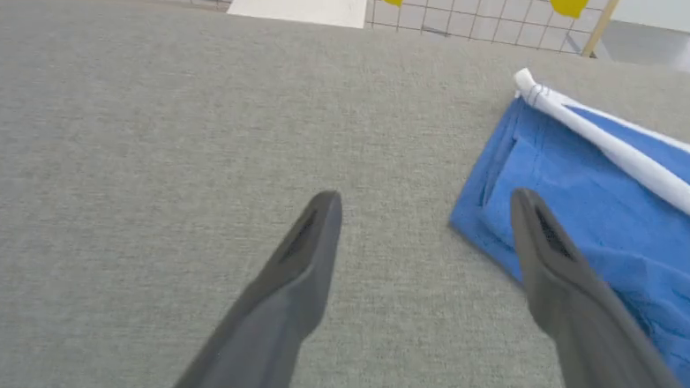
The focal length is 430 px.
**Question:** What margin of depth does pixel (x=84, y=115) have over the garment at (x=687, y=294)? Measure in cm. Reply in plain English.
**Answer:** Pixel (x=84, y=115) sits 9 cm further back.

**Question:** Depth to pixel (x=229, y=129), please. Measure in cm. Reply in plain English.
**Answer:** Depth: 24 cm.

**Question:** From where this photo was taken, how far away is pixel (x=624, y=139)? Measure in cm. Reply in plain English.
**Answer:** Roughly 23 cm from the viewpoint.

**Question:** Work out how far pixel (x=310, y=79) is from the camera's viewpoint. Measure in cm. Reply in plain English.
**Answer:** Looks like 28 cm.

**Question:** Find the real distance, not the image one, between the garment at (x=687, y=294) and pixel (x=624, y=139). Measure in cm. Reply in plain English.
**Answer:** About 10 cm apart.

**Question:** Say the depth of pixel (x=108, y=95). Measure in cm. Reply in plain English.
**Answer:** I'd estimate 26 cm.

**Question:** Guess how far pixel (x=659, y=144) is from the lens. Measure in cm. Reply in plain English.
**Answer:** It's roughly 22 cm from the lens.

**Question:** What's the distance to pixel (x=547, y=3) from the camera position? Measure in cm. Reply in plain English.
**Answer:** About 76 cm.

